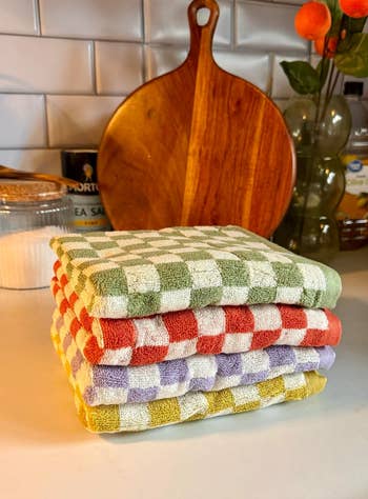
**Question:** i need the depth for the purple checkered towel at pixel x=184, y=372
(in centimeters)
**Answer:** 71.6 centimeters

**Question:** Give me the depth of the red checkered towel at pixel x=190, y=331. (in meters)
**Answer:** 0.702 meters

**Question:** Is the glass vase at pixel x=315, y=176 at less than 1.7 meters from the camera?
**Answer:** yes

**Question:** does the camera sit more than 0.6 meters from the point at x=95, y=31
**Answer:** yes

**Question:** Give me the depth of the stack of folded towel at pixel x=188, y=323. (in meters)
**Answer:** 0.702 meters

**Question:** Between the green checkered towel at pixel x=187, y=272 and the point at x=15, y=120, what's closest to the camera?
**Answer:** the green checkered towel at pixel x=187, y=272

